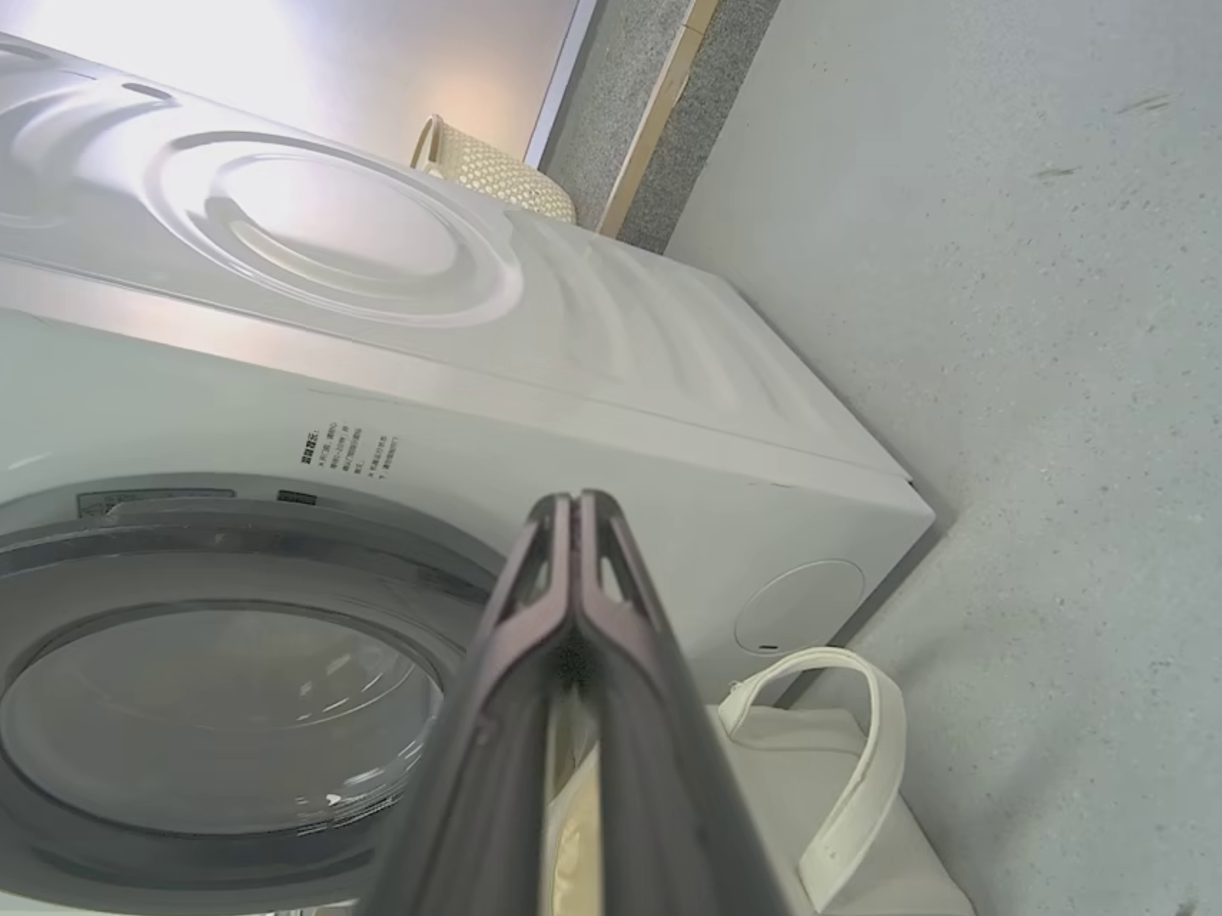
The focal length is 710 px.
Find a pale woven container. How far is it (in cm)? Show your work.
Position in the image: (497, 165)
Endpoints: (418, 139), (568, 195)
Apparent size = sqrt((568 - 418)^2 + (195 - 139)^2) = 160 px
Real size: about 24.1 cm
Depth = focal length * real size / apparent size = 710 * 24.1 / 160 = 106.9 cm
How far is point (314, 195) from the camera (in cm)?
54.1
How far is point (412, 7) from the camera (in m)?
1.190
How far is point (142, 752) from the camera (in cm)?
57.3
